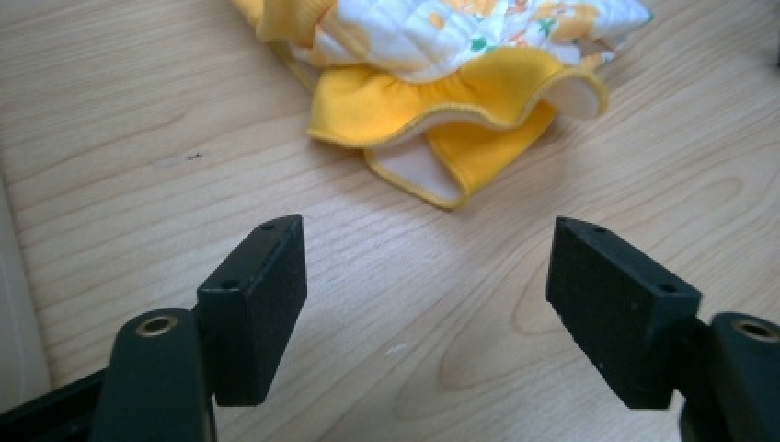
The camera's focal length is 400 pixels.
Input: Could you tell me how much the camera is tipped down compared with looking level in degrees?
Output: 59
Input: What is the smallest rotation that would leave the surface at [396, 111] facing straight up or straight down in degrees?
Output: 17
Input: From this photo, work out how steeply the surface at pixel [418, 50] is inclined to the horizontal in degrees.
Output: 58
